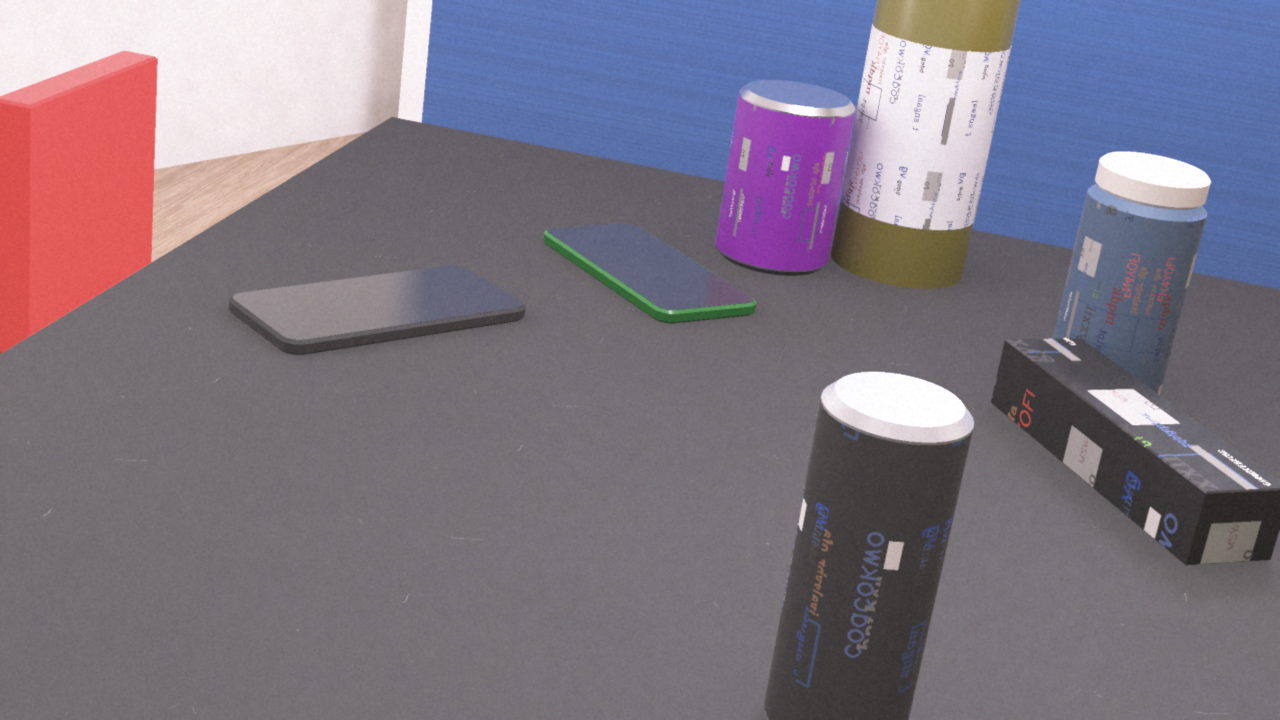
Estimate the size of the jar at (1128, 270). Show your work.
Actual size ≈ 11.3 cm
Edges: (1106, 356), (1159, 156)
Size in pixels = √((1159 - 1106)² + (356 - 156)²) = 207 px
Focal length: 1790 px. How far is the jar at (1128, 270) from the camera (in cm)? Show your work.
Depth = focal length × actual size / size in pixels = 1790 × 11.3 / 207 = 97.7 cm
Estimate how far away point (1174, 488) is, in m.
0.837
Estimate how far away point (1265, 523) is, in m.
0.837
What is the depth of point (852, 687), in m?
0.630
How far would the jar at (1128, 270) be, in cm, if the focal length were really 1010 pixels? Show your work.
Depth = focal length × actual size / size in pixels = 1010 × 11.3 / 207 = 55.1 cm
